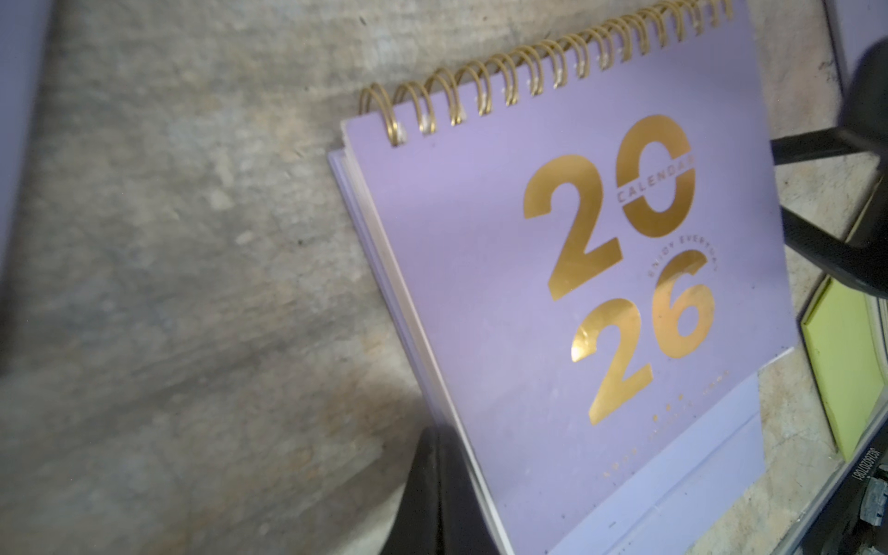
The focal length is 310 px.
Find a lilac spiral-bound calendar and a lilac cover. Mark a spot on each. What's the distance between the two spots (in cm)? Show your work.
Lilac spiral-bound calendar: pixel (559, 193), depth ≈ 8.7 cm
Lilac cover: pixel (476, 257), depth ≈ 7.9 cm
Gap in the image plane ≈ 2.9 cm
Depth gap = 8.7 − 7.9 = 0.8 cm
Straight-line distance = √(gap in the image plane² + depth gap²) = √(2.9² + 0.8²) = 3.0 cm
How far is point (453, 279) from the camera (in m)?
0.078
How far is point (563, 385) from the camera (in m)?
0.093
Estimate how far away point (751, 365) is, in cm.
12.6
